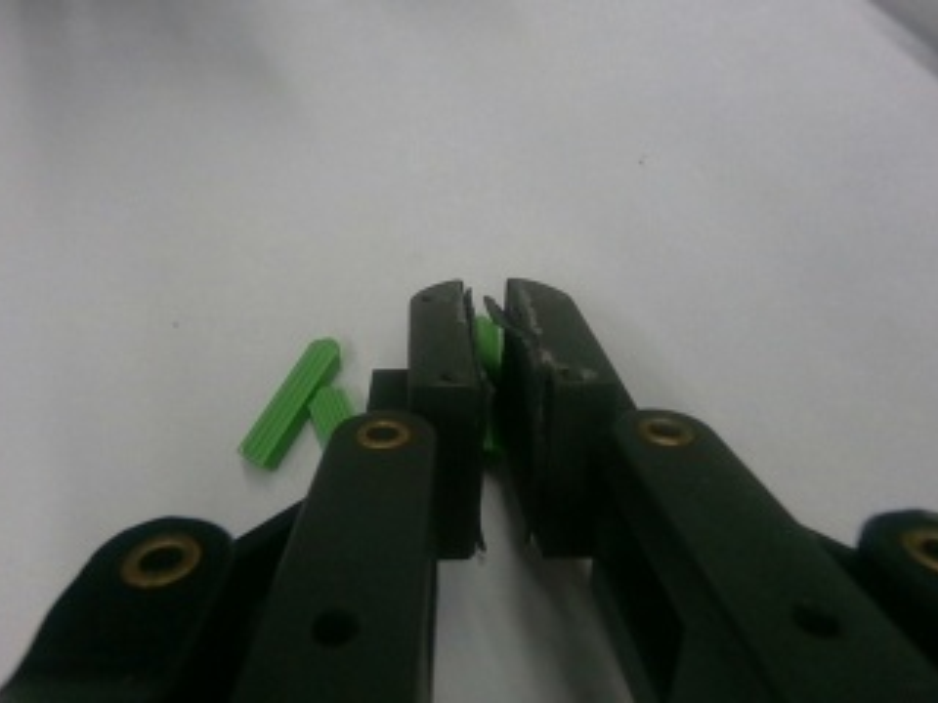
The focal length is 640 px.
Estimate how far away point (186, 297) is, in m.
0.130
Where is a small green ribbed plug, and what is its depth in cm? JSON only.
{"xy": [277, 426], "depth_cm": 10.7}
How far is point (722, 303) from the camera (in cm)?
11.1
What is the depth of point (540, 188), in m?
0.129
